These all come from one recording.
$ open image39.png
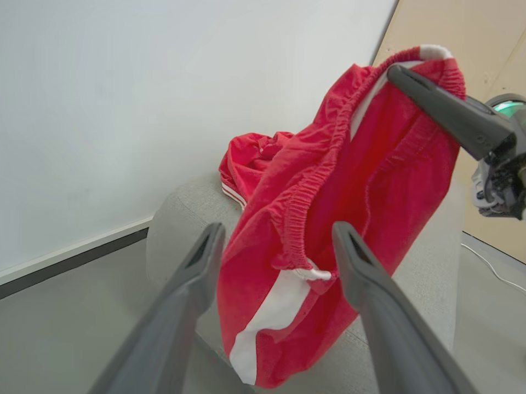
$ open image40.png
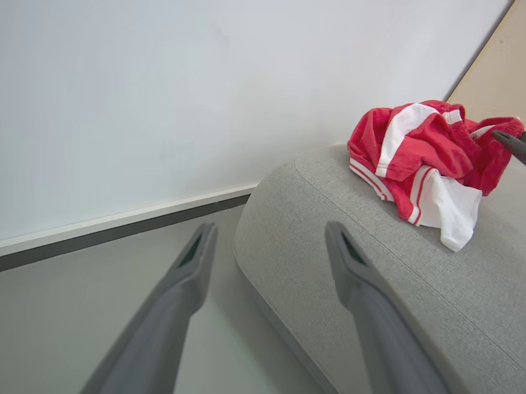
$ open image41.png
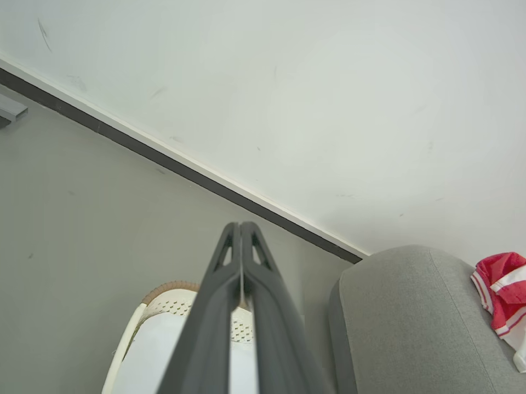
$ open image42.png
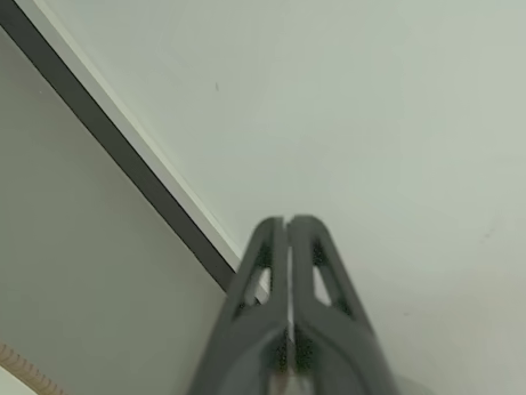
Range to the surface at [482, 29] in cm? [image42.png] 61.1
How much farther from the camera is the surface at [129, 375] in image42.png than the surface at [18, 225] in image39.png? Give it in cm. 17.2
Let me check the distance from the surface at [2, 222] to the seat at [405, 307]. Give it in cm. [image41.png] 77.8
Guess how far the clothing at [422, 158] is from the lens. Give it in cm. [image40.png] 35.1
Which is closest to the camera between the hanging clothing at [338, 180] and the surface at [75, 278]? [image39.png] hanging clothing at [338, 180]
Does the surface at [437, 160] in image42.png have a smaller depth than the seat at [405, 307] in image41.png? nope
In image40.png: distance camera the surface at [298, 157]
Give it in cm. 45.6
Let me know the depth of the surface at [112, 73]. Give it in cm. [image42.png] 72.2
